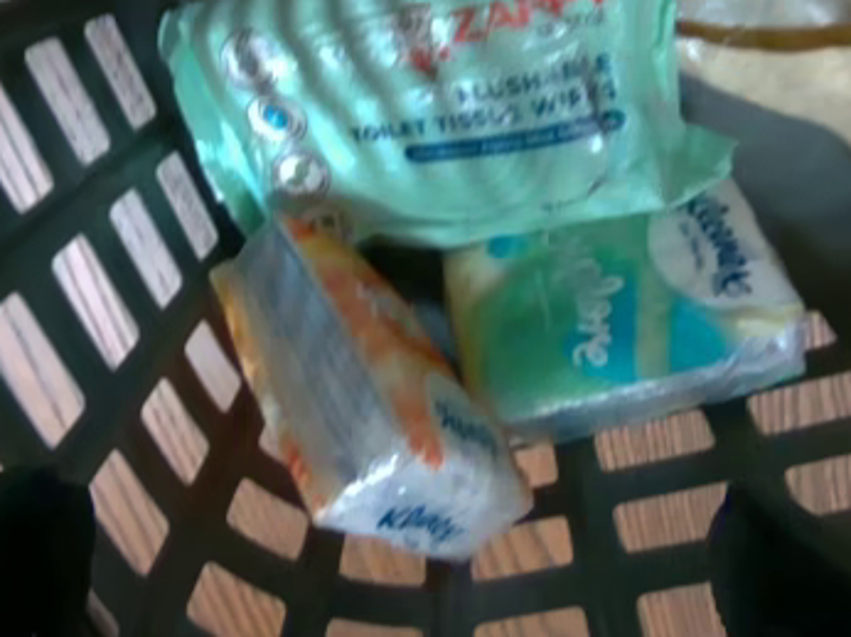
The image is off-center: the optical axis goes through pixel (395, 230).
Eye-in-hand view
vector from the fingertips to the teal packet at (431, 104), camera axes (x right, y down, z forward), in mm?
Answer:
(9, -62, 80)
